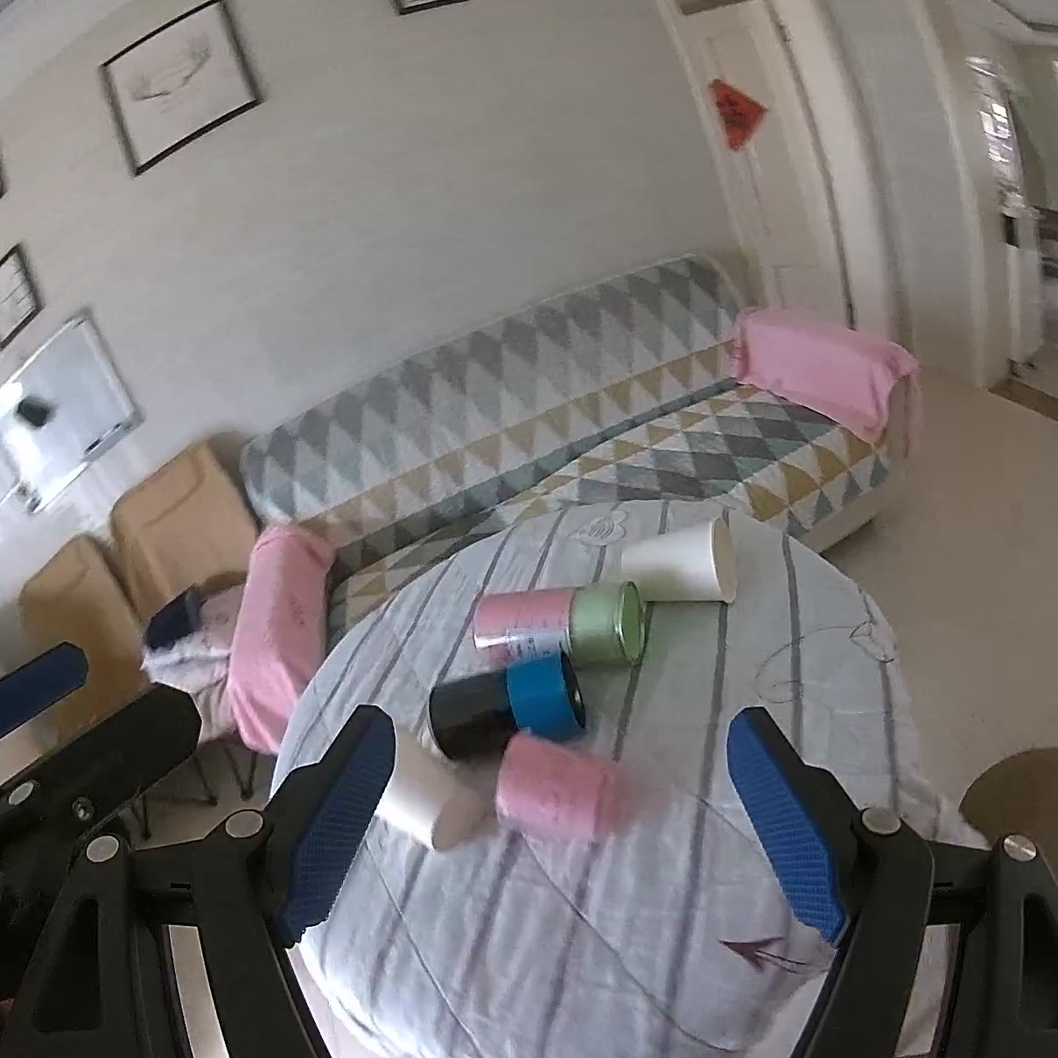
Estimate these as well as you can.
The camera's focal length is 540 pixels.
Which of the pink cup at x=556, y=792 or the white cup at x=691, y=563 survives longer if the picture is cropped downward from its top?
A. the pink cup B. the white cup
A
Which way must the camera pan, left or right, for the white cup at x=691, y=563 to arrive at the middle of the frame?
A. left B. right
B
In a right-to-left scan of the image, is the white cup at x=691, y=563 met before or after the midpoint?
A. before B. after
A
If each object's y is its pixel distance from the top edge of the image, which is farther from zero, the pink cup at x=556, y=792 or the white cup at x=691, y=563?
A. the white cup B. the pink cup
B
